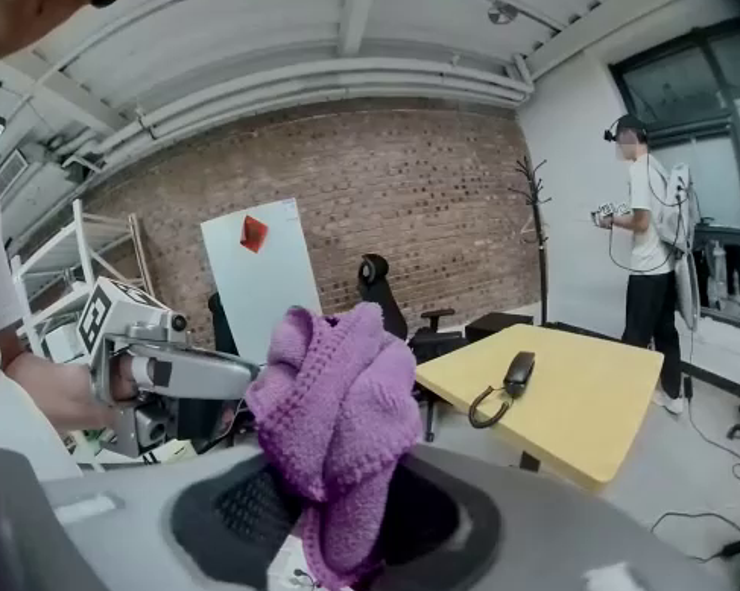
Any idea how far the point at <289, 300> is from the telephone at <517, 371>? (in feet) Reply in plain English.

That's roughly 3.4 feet.

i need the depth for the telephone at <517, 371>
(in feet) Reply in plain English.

It's roughly 1.6 feet from the lens.

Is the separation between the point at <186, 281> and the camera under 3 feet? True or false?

false

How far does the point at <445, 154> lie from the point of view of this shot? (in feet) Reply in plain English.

Its depth is about 6.4 feet.

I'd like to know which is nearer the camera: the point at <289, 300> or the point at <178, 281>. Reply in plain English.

The point at <289, 300>, by the look of it.

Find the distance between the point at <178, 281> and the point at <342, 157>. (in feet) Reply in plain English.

Around 5.5 feet, point to point.

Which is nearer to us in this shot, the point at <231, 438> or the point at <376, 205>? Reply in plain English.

The point at <231, 438> is nearer the lens.

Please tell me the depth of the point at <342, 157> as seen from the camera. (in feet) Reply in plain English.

Looks like 5.7 feet.

